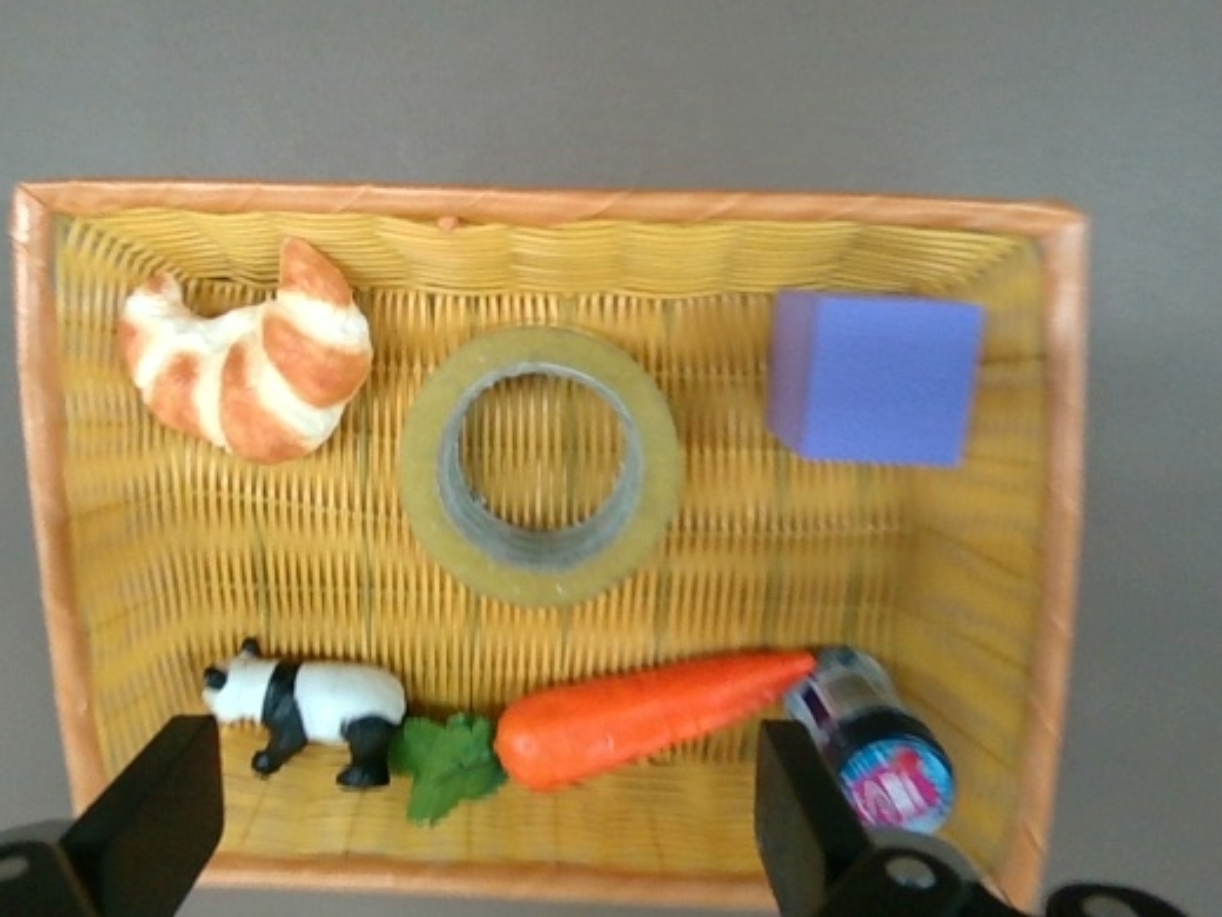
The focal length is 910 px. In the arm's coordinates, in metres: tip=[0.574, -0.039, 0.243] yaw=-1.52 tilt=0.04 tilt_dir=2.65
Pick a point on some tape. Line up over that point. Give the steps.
Tape: at (504, 560)
Where the gripper would land: (534, 500)
Error right in the picture ≈ -0.011 m
Error up in the picture ≈ -0.014 m
Picture right, in the arm's axes = (cos(yaw), sin(yaw)) = (cos(-1.52), sin(-1.52)) = (0.051, -0.999)
Picture up, in the arm's axes = (-sin(yaw), cos(yaw)) = (0.999, 0.051)
Move = error right * picture right + error up * picture up = -0.011 * (0.051, -0.999) + (-0.014) * (0.999, 0.051) = (-0.015, 0.010) m
New position = tip + move = (0.574, -0.039) + (-0.015, 0.010) = (0.559, -0.029) m
Length of the move = sqrt((-0.015)^2 + 0.010^2) = 0.018 m
Lined up already (within 0.02 m)? 0.018 < 0.02, so yes
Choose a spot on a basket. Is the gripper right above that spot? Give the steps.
Basket: at (179, 549)
Where the gripper would land: (534, 500)
Error right in the picture ≈ -0.159 m
Error up in the picture ≈ -0.018 m
Picture right, in the arm's axes = (cos(yaw), sin(yaw)) = (cos(-1.52), sin(-1.52)) = (0.051, -0.999)
Picture up, in the arm's axes = (-sin(yaw), cos(yaw)) = (0.999, 0.051)
Move = error right * picture right + error up * picture up = -0.159 * (0.051, -0.999) + (-0.018) * (0.999, 0.051) = (-0.026, 0.158) m
New position = tip + move = (0.574, -0.039) + (-0.026, 0.158) = (0.548, 0.119) m
Length of the move = sqrt((-0.026)^2 + 0.158^2) = 0.160 m
Lined up (within 0.02 m)? 0.160 >= 0.02, so no
